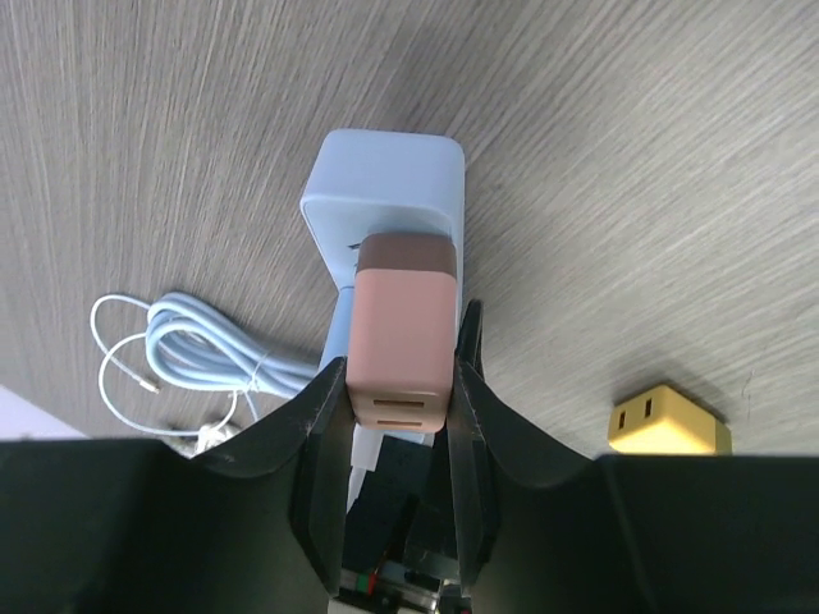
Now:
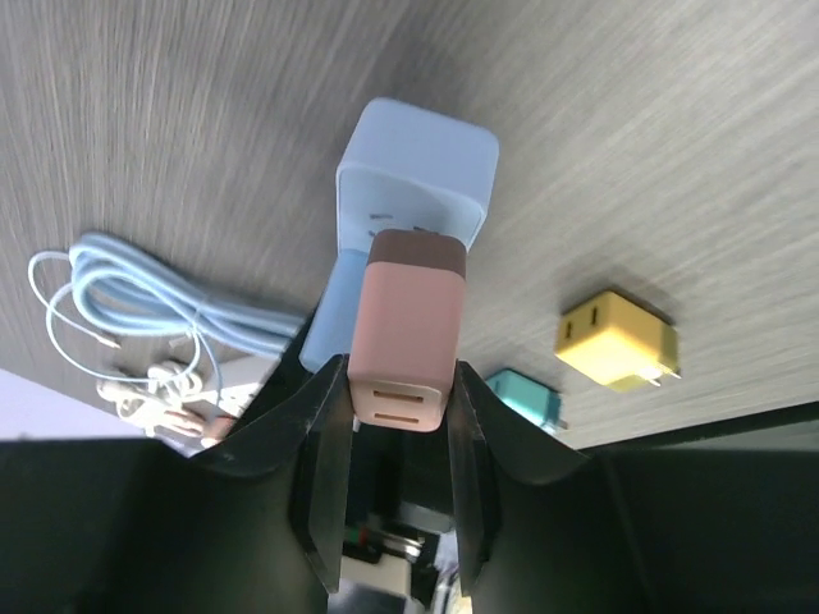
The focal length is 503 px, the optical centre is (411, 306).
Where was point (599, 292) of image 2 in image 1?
[654, 385]
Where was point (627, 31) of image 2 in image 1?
[688, 161]
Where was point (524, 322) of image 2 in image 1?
[576, 410]
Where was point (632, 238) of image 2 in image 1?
[687, 336]
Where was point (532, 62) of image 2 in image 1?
[603, 180]
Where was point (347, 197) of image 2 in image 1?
moved
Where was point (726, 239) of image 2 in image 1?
[779, 343]
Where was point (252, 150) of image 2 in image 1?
hidden
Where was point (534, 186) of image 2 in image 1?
[596, 283]
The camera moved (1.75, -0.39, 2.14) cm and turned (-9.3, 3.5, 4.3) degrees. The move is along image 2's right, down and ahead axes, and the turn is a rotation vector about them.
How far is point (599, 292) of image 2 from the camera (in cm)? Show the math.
Match in image 1: (654, 385)
Lens distortion: small
With the camera's turn undone = (654, 385) rotated by (9.3, -3.5, -4.3) degrees = (617, 285)
Disparity in x = 617 - 599 = 18 px
Pixels from centre = 617 - 411 = 206 px
Depth = (focal length * move right - pixels from centre * move ahead) / disparity = (503 * 1.75 - 206 * 2.14) / 18 = (880.25 - 440.84) / 18 = 439.41 / 18 = 24.4 cm
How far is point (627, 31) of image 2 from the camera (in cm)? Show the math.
Match in image 1: (688, 161)
Lens distortion: small
With the camera's turn undone = (688, 161) rotated by (9.3, -3.5, -4.3) degrees = (651, 53)
Disparity in x = 651 - 627 = 24 px
Pixels from centre = 651 - 411 = 240 px
Depth = (focal length * move right - pixels from centre * move ahead) / disparity = (503 * 1.75 - 240 * 2.14) / 24 = (880.25 - 513.6) / 24 = 366.65 / 24 = 15.3 cm
